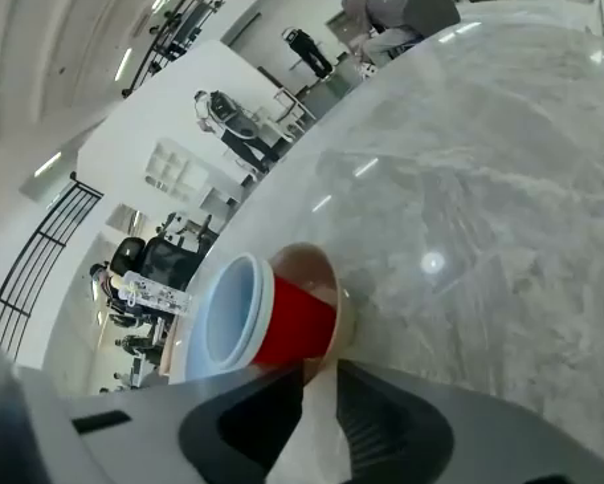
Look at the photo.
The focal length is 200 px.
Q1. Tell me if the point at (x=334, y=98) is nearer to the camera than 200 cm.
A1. no

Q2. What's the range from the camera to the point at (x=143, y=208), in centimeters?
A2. 384.1 cm

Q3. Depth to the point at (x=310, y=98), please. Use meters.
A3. 3.800 m

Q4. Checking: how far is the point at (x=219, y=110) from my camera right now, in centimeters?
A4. 247.1 cm

